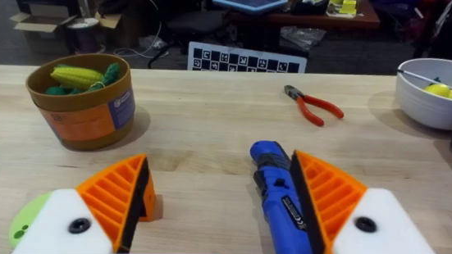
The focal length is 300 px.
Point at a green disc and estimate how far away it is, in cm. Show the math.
Location: (26, 215)
Endpoints: (9, 241), (39, 196)
Size in pixels = √((39 − 9)² + (241 − 196)²) = 54 px
Physical size ≈ 5.7 cm
Distance = focal length × physical size ÷ size in pixels = 300 × 5.7 ÷ 54 = 31.7 cm
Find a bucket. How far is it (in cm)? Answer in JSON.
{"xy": [89, 117], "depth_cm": 40.0}
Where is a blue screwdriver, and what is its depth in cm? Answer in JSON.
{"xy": [281, 206], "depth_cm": 31.0}
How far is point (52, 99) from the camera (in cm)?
37.6
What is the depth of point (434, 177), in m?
0.397
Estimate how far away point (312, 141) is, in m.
0.457
